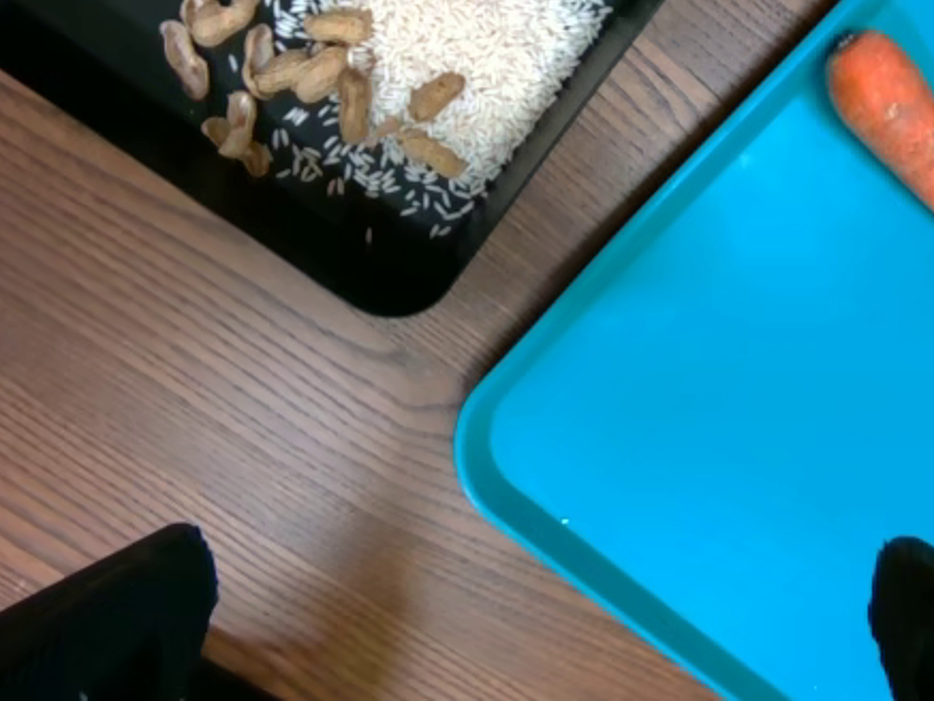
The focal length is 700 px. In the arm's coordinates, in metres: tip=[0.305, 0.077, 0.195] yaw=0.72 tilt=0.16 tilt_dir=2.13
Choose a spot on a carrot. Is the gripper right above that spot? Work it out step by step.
Carrot: pixel (888, 103)
Spot straight below the gripper: (531, 254)
Offset right in the picture ≈ 0.124 m
Offset up in the picture ≈ 0.061 m
Picture right, in the arm's axes = (cos(yaw), sin(yaw)) = (cos(0.72), sin(0.72)) = (0.752, 0.659)
Picture up, in the arm's axes = (-sin(yaw), cos(yaw)) = (-0.659, 0.752)
Move = offset right * picture right + offset up * picture up = 0.124 * (0.752, 0.659) + 0.061 * (-0.659, 0.752) = (0.053, 0.128) m
Target = tip + move = (0.305, 0.077) + (0.053, 0.128) = (0.358, 0.205) m
Distance to move = sqrt(0.053^2 + 0.128^2) = 0.139 m
Lined up (within 0.02 m)? 0.139 >= 0.02, so no
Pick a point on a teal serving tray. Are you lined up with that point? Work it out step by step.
Teal serving tray: pixel (787, 394)
Spot straight below the gripper: (531, 254)
Offset right in the picture ≈ 0.113 m
Offset up in the picture ≈ -0.062 m
Picture right, in the arm's axes = (cos(yaw), sin(yaw)) = (cos(0.72), sin(0.72)) = (0.752, 0.659)
Picture up, in the arm's axes = (-sin(yaw), cos(yaw)) = (-0.659, 0.752)
Move = offset right * picture right + offset up * picture up = 0.113 * (0.752, 0.659) + (-0.062) * (-0.659, 0.752) = (0.126, 0.028) m
Target = tip + move = (0.305, 0.077) + (0.126, 0.028) = (0.431, 0.105) m
Distance to move = sqrt(0.126^2 + 0.028^2) = 0.129 m
Lined up (within 0.02 m)? 0.129 >= 0.02, so no
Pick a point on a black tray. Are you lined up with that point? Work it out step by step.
Black tray: pixel (65, 28)
Spot straight below the gripper: (531, 254)
Offset right in the picture ≈ -0.173 m
Offset up in the picture ≈ 0.086 m
Picture right, in the arm's axes = (cos(yaw), sin(yaw)) = (cos(0.72), sin(0.72)) = (0.752, 0.659)
Picture up, in the arm's axes = (-sin(yaw), cos(yaw)) = (-0.659, 0.752)
Move = offset right * picture right + offset up * picture up = -0.173 * (0.752, 0.659) + 0.086 * (-0.659, 0.752) = (-0.187, -0.049) m
Target = tip + move = (0.305, 0.077) + (-0.187, -0.049) = (0.118, 0.028) m
Distance to move = sqrt((-0.187)^2 + (-0.049)^2) = 0.193 m
Lined up (within 0.02 m)? 0.193 >= 0.02, so no
